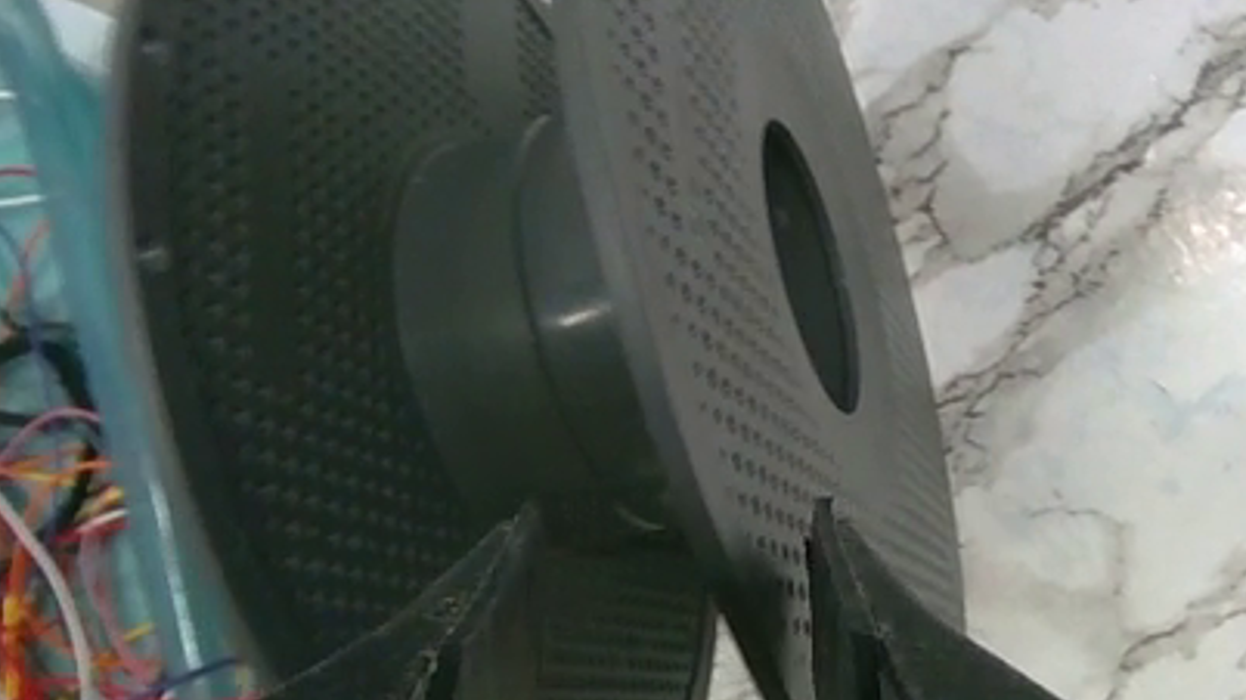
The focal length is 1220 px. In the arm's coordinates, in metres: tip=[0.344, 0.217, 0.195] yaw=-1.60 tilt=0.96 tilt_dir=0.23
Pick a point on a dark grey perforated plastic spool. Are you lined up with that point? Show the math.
Dark grey perforated plastic spool: at (323, 23)
Where the gripper would land if it went straight down: (942, 492)
Error right in the image ≈ -0.067 m
Error up in the image ≈ 0.081 m
Image right, in the arm's axes = (cos(yaw), sin(yaw)) = (cos(-1.60), sin(-1.60)) = (-0.029, -1.000)
Image up, in the arm's axes = (-sin(yaw), cos(yaw)) = (1.000, -0.029)
Move = error right · image right + error up · image up = -0.067 · (-0.029, -1.000) + 0.081 · (1.000, -0.029) = (0.083, 0.065) m
Target = tip + move = (0.344, 0.217) + (0.083, 0.065) = (0.427, 0.282) m
Length of the move = √(0.083² + 0.065²) = 0.105 m
Lined up (within 0.02 m)? 0.105 ≥ 0.02, so no
